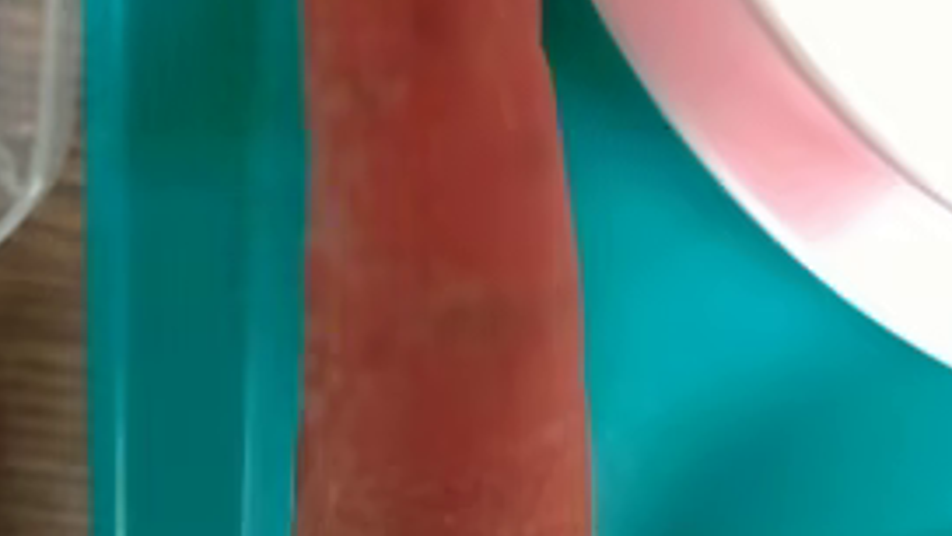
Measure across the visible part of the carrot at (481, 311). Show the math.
Physical size ≈ 2.2 cm
Endpoints: (306, 311), (579, 311)
Size in the image = 579 − 306 = 273 px
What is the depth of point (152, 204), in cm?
13.0
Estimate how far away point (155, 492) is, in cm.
14.3
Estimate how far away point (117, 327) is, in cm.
13.2
